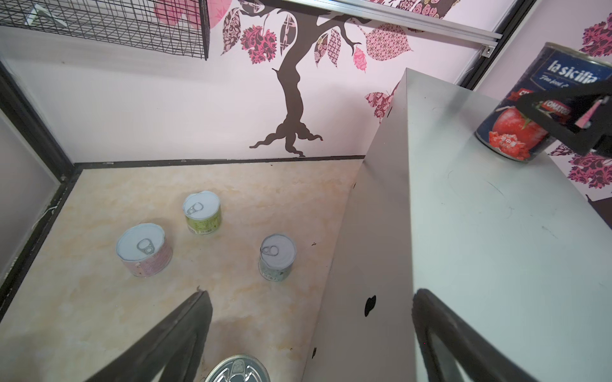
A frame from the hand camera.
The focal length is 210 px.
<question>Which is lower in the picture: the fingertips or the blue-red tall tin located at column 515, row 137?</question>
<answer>The fingertips.</answer>
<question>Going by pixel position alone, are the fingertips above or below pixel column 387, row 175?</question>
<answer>Below.</answer>
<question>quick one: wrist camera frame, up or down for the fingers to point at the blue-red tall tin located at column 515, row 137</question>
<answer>Up.</answer>
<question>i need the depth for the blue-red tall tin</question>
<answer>25.6 centimetres.</answer>
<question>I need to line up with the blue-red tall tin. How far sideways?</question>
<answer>Right 25.0 centimetres.</answer>
